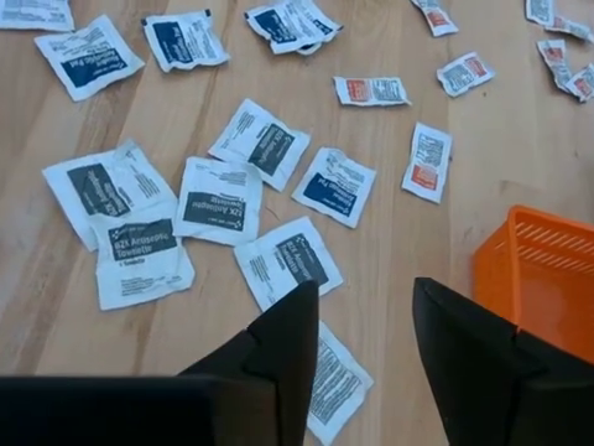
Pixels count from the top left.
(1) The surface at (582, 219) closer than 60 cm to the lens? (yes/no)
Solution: yes
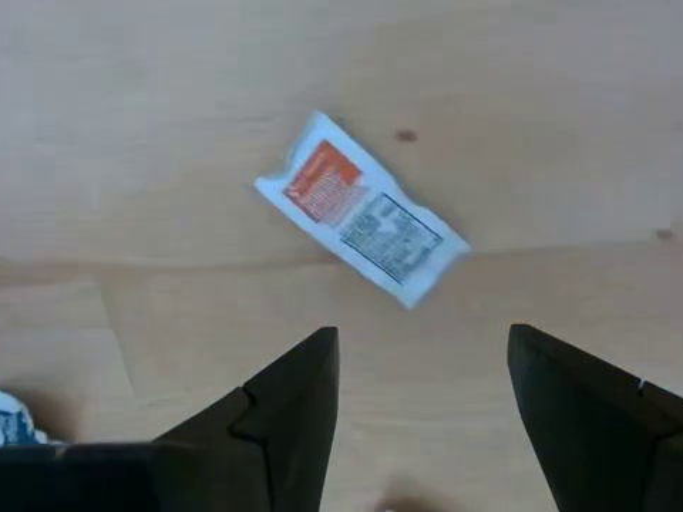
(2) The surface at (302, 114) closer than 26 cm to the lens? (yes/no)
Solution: yes
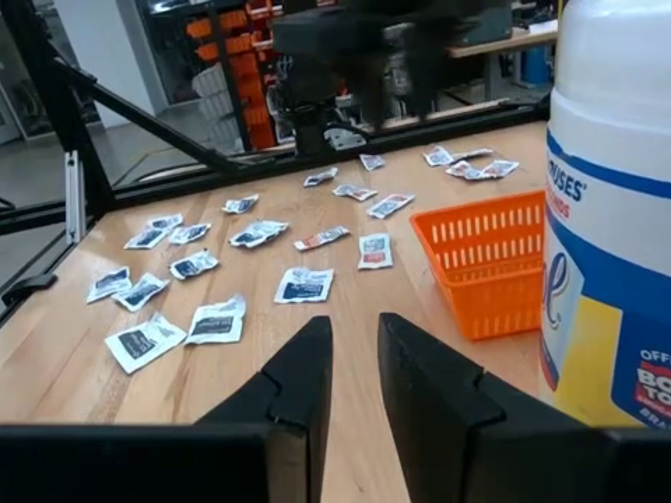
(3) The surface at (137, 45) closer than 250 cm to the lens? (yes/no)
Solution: no
